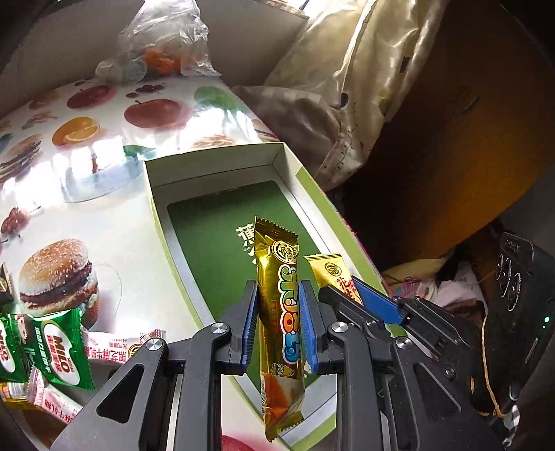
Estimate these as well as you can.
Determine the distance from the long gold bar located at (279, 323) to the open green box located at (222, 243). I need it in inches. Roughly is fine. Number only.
3

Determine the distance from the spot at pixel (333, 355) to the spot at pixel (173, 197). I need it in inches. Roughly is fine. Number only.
7

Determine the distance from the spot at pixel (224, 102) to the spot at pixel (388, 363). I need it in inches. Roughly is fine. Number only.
14

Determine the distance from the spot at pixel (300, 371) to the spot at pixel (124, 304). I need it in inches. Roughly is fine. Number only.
5

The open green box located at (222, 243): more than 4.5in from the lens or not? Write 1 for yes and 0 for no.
1

